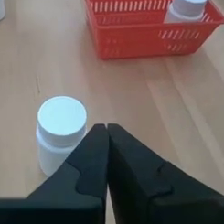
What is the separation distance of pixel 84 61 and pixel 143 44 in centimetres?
7.2

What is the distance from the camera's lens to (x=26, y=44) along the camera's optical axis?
1.194 feet

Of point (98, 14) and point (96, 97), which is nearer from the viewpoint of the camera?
point (96, 97)

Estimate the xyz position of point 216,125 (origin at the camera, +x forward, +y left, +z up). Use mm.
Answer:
(327, -108, -14)

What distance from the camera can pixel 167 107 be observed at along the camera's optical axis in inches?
13.08

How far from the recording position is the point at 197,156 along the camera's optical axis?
0.298m

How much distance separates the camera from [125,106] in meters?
0.324

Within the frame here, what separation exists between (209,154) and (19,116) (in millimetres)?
192

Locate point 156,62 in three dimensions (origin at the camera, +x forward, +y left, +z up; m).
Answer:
(0.376, -0.055, 0.062)

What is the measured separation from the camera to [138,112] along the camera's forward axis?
322 mm

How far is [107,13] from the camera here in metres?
0.413

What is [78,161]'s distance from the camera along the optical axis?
74mm

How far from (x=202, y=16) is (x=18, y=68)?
226mm

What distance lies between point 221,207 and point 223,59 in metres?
0.389

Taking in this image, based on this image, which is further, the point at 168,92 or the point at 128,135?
the point at 168,92

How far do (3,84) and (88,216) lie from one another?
30.9 centimetres

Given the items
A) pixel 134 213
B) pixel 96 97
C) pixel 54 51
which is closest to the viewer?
pixel 134 213

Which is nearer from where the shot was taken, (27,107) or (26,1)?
(27,107)

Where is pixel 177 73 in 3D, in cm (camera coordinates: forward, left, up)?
(36.8, -7.8, 4.7)

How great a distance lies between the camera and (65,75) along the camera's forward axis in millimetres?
340

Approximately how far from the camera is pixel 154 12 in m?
0.430

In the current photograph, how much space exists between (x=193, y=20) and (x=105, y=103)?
14.3cm

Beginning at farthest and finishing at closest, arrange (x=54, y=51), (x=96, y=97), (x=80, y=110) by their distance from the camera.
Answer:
(x=54, y=51) → (x=96, y=97) → (x=80, y=110)
